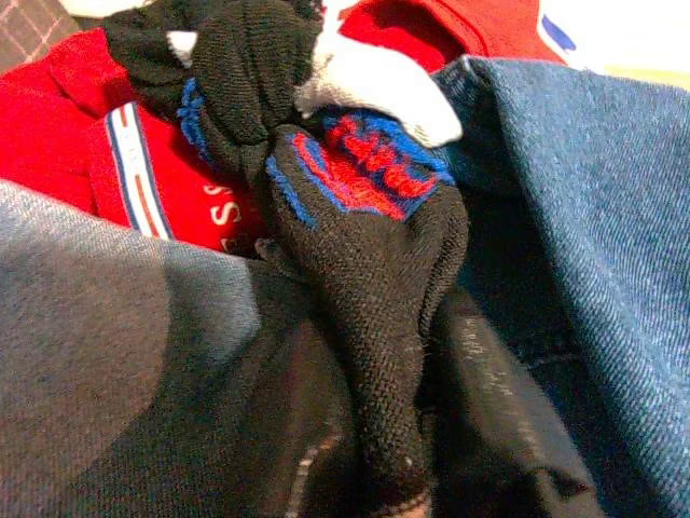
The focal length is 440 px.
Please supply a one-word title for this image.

Laundry

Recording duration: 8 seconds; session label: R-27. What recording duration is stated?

8 seconds

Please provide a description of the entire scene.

The image shows a close view of a pile of clothing, including black knitted items with blue and red detailing, blue denim, and bright red fabric with a striped band. A piece of white fabric lies near the top of the pile, and dark shapes extend into the foreground from the bottom edge.

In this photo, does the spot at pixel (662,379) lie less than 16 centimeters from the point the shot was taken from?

yes

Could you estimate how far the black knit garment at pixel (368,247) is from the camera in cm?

about 7.4 centimeters

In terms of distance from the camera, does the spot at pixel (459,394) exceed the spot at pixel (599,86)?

no

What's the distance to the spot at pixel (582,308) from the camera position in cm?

about 7.9 centimeters

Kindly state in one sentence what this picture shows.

The picture shows a close-up of a jumbled pile of fabric items, including black knitwear, blue denim, and red cloth.

